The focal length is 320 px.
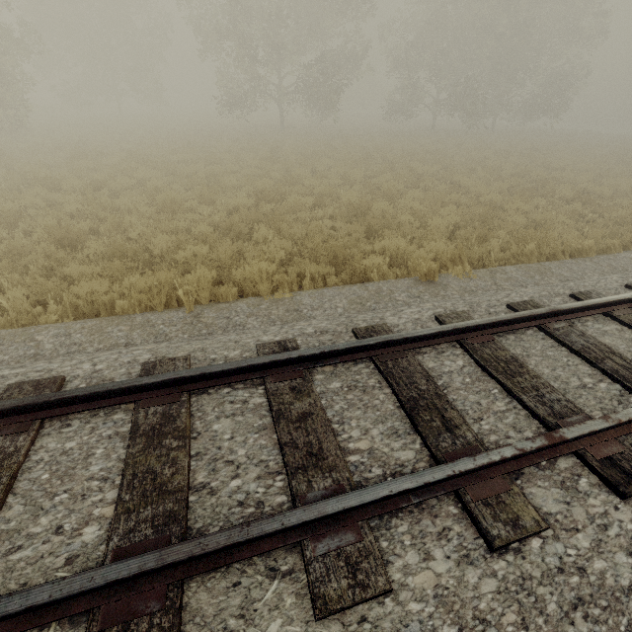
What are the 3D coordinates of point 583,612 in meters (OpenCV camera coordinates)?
(1.64, 1.82, 1.94)

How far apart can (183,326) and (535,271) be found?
6345mm

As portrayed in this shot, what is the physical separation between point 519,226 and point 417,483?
28.9 ft

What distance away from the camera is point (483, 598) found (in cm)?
193

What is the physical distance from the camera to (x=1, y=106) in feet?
62.8

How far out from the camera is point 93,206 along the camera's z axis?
829 cm

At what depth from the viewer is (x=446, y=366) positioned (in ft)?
11.8

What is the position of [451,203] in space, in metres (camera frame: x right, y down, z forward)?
(4.48, -3.70, 10.43)

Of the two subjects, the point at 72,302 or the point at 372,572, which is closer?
the point at 372,572

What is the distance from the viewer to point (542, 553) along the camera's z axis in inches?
83.5

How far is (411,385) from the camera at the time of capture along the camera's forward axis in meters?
3.26

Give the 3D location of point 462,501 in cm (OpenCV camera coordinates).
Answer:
(108, 137, 234)

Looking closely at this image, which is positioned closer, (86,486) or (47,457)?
(86,486)

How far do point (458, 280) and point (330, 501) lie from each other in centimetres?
466

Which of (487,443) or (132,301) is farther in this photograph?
(132,301)

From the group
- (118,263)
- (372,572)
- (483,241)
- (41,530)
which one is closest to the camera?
(372,572)

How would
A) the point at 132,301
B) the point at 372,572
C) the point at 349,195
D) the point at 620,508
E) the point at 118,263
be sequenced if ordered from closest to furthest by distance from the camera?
the point at 372,572, the point at 620,508, the point at 132,301, the point at 118,263, the point at 349,195

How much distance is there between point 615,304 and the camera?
4.59 metres

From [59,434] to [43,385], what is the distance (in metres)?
0.67

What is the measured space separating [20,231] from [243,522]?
9.29 meters

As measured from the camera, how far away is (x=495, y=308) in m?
4.62

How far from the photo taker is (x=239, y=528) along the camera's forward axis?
1.99 metres
